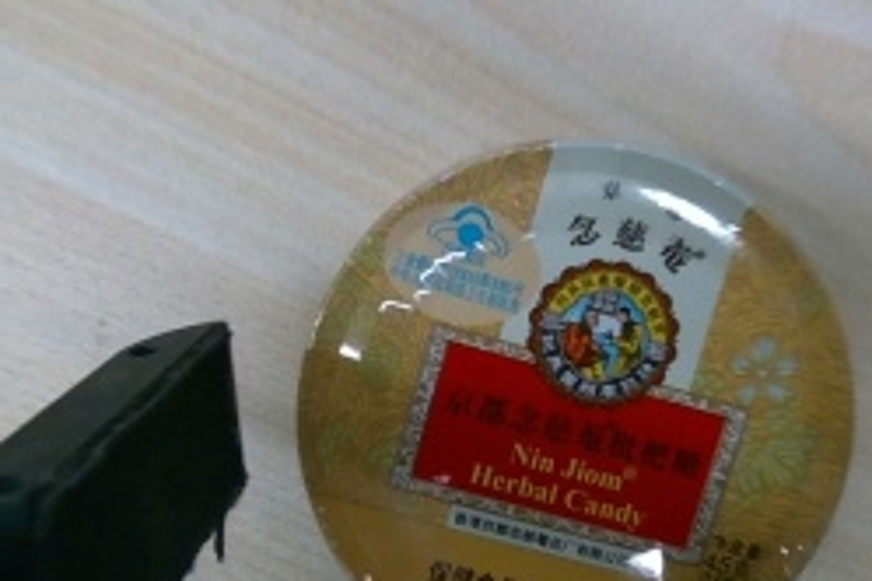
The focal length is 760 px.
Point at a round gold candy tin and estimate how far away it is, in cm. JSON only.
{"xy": [572, 390], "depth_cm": 9.4}
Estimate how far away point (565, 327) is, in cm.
9.3
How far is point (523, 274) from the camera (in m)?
0.093
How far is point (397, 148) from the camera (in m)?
0.114
